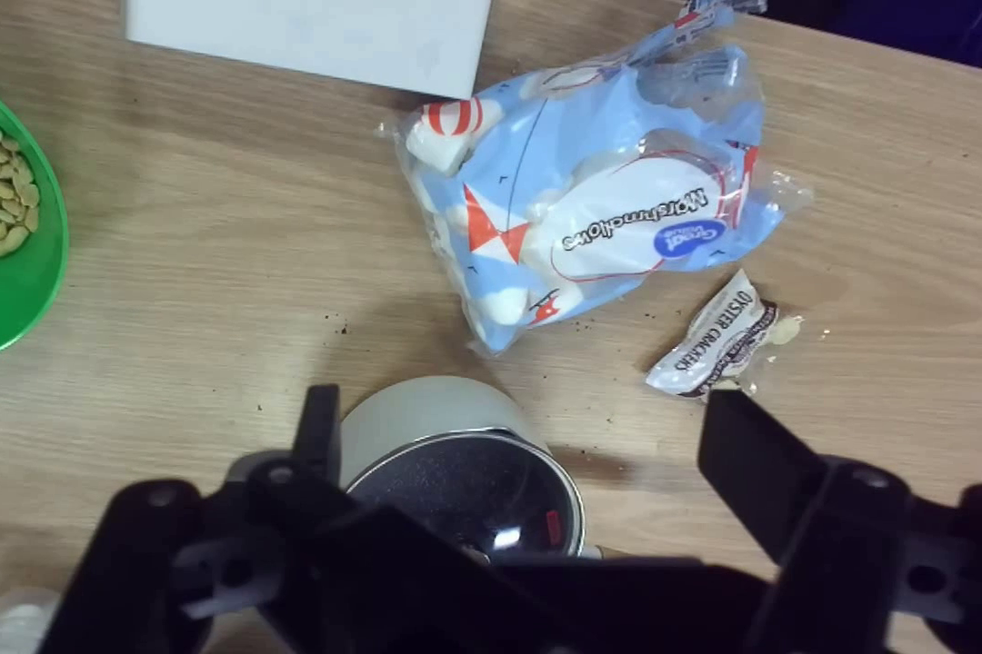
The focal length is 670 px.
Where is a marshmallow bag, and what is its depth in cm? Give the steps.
Location: (592, 190)
Edges: (432, 242), (763, 110)
Size in the image = √((763 − 432)² + (242 − 110)²) = 356 px
Actual size ≈ 18.2 cm
Depth = focal length × actual size / size in the image = 670 × 18.2 / 356 = 34.3 cm
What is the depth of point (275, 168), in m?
0.394
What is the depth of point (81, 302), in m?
0.404
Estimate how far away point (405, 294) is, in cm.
43.9
